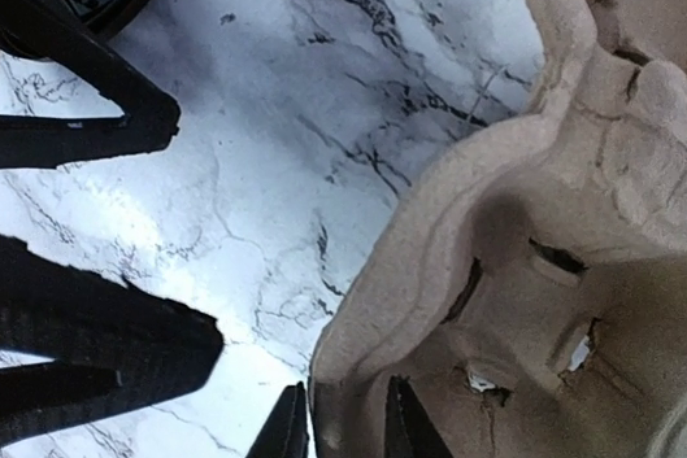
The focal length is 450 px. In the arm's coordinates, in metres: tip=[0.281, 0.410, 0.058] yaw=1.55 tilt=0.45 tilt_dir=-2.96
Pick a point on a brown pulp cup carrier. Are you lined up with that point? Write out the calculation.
Brown pulp cup carrier: pixel (599, 216)
Spot straight below the gripper: (346, 403)
Error right in the picture ≈ 0.060 m
Error up in the picture ≈ 0.042 m
Picture right, in the arm's axes = (cos(yaw), sin(yaw)) = (cos(1.55), sin(1.55)) = (0.021, 1.000)
Picture up, in the arm's axes = (-sin(yaw), cos(yaw)) = (-1.000, 0.021)
Move = error right × picture right + error up × picture up = 0.060 × (0.021, 1.000) + 0.042 × (-1.000, 0.021) = (-0.041, 0.061) m
Target = tip + move = (0.281, 0.410) + (-0.041, 0.061) = (0.240, 0.471) m
Length of the move = √((-0.041)² + 0.061²) = 0.073 m
Lined up (within 0.02 m)? 0.073 ≥ 0.02, so no
